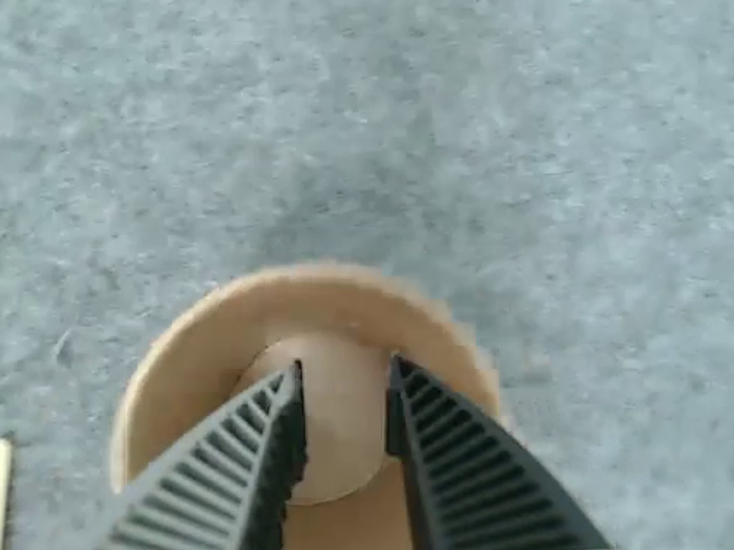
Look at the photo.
distance camera to pixel (610, 524)	204mm.
viewer distance to pixel (715, 377)	214mm.
camera-to-pixel (25, 466) distance	194mm.
nearer to lens (pixel (712, 200) / pixel (76, 490))	Pixel (76, 490).
pixel (683, 225) depth	223mm.
pixel (511, 0) distance from lens	233mm.
